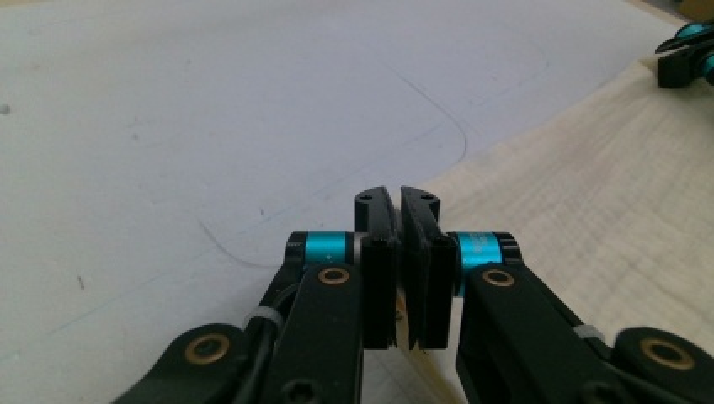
1. i need the depth for the point at column 682, row 248
A: 2 in
B: 7 in
C: 3 in
B
2. How much distance separates the camera from the point at column 578, row 101?
A: 10 in
B: 19 in
A
3. For the point at column 615, row 142 and the point at column 113, row 231, which is farther from the camera?
A: the point at column 615, row 142
B: the point at column 113, row 231
A
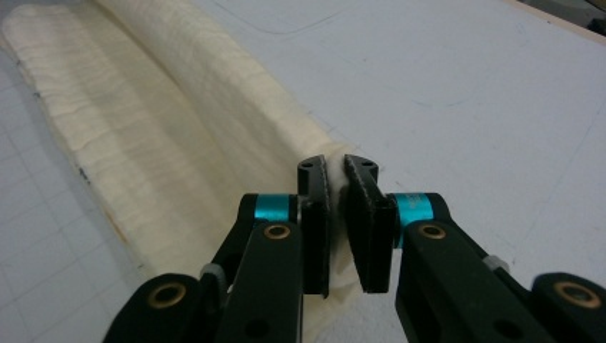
4. i need the depth for the point at column 23, row 166
A: 43 in
B: 23 in
C: 6 in
D: 12 in
C
5. How much distance separates the camera from the point at column 536, row 52?
A: 3 in
B: 6 in
C: 10 in
D: 2 in
C
6. For the point at column 140, row 53 and the point at column 338, row 165, which is farther from the camera?
A: the point at column 140, row 53
B: the point at column 338, row 165
A
